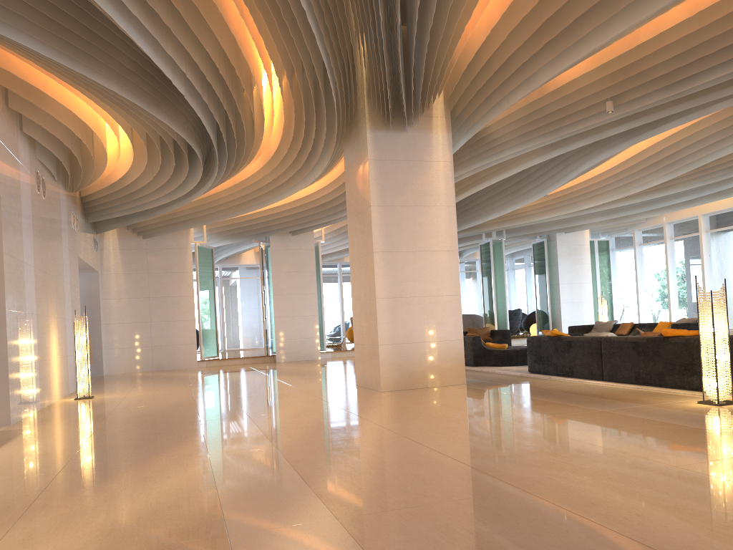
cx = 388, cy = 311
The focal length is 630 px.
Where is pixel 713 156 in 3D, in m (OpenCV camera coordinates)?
(5.82, -2.78, 11.38)

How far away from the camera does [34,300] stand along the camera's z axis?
858 cm

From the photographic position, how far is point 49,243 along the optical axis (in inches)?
388

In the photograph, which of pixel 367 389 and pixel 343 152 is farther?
pixel 343 152

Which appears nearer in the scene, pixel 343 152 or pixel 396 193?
pixel 396 193

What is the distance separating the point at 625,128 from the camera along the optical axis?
9.18 meters

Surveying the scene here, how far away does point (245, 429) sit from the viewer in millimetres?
5907

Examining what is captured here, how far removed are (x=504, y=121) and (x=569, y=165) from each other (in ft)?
9.20

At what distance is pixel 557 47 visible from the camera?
6538 mm

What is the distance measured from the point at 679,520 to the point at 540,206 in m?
14.8

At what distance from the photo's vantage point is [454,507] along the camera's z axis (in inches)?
121

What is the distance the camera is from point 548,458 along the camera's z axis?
4009 mm

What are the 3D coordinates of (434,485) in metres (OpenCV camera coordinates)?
(0.26, 0.96, 3.52)

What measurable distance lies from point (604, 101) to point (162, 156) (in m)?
7.60

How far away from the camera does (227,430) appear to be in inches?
231

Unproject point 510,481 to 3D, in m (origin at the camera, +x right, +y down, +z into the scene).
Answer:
(0.67, 0.94, 3.50)

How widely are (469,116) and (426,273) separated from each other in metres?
2.29

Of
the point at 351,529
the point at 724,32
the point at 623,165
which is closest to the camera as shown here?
the point at 351,529

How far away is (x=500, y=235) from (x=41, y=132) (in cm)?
1484

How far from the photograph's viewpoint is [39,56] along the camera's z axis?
6122mm

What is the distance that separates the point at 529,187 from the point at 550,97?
17.1ft

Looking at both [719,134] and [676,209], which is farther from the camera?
[676,209]

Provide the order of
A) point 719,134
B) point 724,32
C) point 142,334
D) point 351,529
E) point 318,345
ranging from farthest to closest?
point 318,345
point 142,334
point 719,134
point 724,32
point 351,529
